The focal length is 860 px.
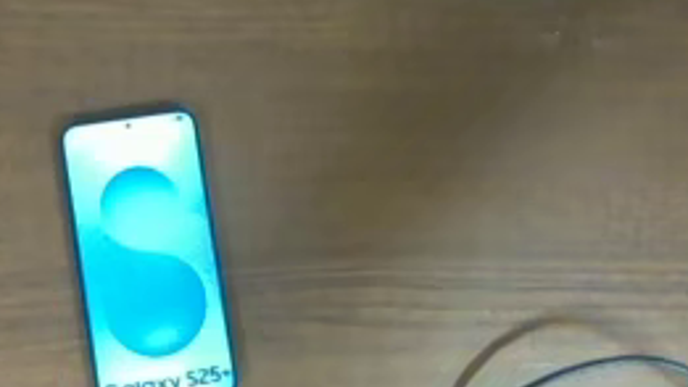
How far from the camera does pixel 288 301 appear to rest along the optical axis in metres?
0.486

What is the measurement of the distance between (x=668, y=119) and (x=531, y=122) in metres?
0.092

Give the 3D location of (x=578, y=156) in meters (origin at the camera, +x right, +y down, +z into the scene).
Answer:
(0.137, -0.023, 0.550)

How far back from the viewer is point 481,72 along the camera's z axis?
535 millimetres

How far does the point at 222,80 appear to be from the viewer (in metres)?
0.483

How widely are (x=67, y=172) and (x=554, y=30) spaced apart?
308 millimetres

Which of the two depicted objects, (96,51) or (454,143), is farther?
(454,143)

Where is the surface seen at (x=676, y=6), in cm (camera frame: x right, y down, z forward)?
(20.5, -11.9, 58.1)

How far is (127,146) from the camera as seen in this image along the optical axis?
1.491 feet

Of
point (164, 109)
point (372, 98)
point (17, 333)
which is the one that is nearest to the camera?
point (17, 333)

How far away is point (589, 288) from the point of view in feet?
1.789

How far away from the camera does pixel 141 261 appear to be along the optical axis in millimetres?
453

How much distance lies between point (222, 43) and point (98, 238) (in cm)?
13.2

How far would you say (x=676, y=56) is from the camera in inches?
22.74

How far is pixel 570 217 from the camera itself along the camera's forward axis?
1.789ft

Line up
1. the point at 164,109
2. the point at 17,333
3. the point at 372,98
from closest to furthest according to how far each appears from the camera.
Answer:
the point at 17,333
the point at 164,109
the point at 372,98

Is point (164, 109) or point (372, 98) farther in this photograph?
point (372, 98)

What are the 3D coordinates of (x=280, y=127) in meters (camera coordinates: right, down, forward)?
(-0.038, -0.038, 0.492)

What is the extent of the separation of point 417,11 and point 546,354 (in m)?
0.215

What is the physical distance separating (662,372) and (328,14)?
29.2cm

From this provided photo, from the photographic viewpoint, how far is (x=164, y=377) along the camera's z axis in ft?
1.485

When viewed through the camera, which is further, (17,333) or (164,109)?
(164,109)

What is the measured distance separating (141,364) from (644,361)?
300mm
